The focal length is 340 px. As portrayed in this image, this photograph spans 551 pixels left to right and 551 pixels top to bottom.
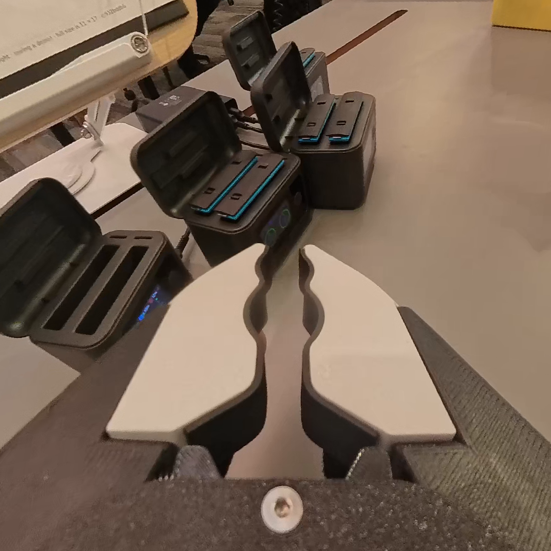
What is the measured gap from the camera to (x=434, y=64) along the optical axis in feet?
1.179

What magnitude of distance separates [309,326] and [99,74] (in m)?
0.235

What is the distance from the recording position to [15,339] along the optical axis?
9.38 inches

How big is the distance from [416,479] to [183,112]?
203mm

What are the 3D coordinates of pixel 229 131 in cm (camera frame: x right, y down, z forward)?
(-3.0, -9.7, 23.1)

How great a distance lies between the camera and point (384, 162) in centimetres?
27.2

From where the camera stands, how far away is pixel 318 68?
11.91 inches

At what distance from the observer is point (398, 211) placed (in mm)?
235

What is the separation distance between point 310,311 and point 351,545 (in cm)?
6.1

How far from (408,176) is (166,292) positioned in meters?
0.193

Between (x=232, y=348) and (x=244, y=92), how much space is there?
42.3 cm

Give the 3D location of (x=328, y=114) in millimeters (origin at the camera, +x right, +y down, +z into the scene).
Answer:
(38, -111, 232)

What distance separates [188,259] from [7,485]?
20.2 centimetres

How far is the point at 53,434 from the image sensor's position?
63mm

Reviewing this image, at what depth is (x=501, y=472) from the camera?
57mm

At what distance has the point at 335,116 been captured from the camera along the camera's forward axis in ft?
0.737

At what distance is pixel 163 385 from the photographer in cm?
7.2

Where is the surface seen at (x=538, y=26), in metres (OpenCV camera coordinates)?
(0.284, -0.268, 0.353)
